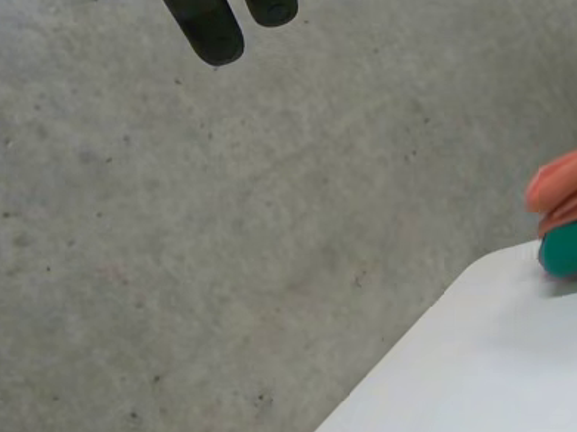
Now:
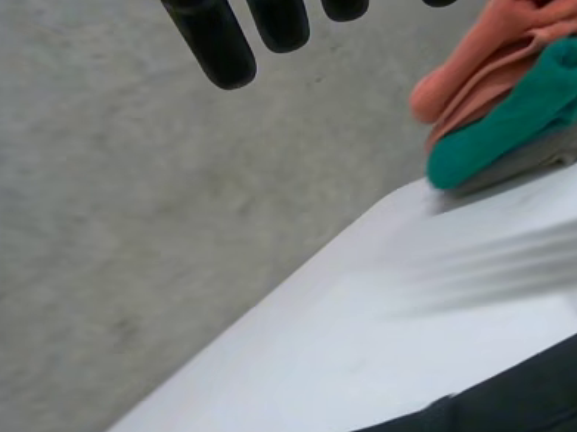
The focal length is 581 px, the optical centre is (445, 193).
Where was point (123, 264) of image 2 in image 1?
[259, 340]
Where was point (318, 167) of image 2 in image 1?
[416, 236]
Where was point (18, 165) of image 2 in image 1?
[175, 252]
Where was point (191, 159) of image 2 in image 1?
[311, 237]
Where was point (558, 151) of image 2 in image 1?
out of view
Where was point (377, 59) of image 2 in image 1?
[463, 127]
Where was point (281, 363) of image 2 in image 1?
out of view
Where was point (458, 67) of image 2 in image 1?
out of view
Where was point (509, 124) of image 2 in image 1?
out of view
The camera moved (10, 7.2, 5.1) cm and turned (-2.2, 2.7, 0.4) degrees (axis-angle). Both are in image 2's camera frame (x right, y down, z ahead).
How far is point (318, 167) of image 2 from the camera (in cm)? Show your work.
Match in image 1: (416, 236)
Lens distortion: small
Without the rotation = (416, 236) rotated by (2.2, -2.7, -0.4) degrees = (389, 214)
Disparity in x = 389 - 318 = 71 px
Pixels from centre = 389 - 445 = -56 px
Depth = (focal length * move right - pixels from centre * move ahead) / disparity = (581 * 10 - (-56) * 5.1) / 71 = (5810 - (-285.6)) / 71 = 6095.6 / 71 = 85.9 cm
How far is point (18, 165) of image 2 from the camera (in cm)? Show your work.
Match in image 1: (175, 252)
Lens distortion: too large to triangulate
Estimated depth ~ 57.6 cm
